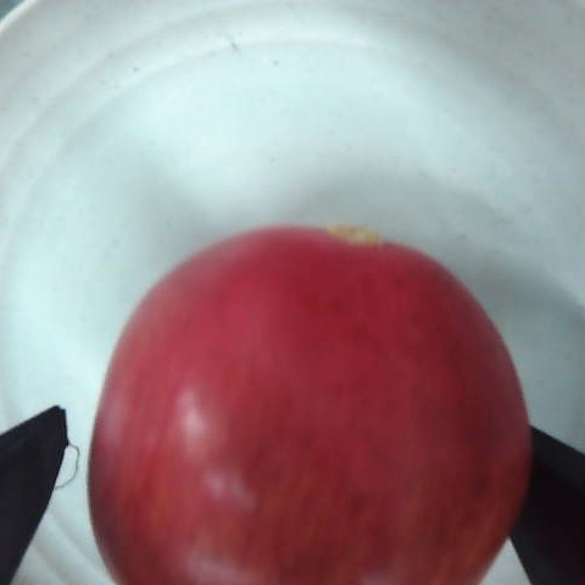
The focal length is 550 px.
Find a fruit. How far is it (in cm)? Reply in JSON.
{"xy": [311, 421], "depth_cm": 7.5}
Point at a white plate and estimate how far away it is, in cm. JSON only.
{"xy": [110, 134], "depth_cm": 13.7}
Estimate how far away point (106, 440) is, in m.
0.086
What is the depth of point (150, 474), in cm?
7.7
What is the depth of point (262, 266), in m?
0.086
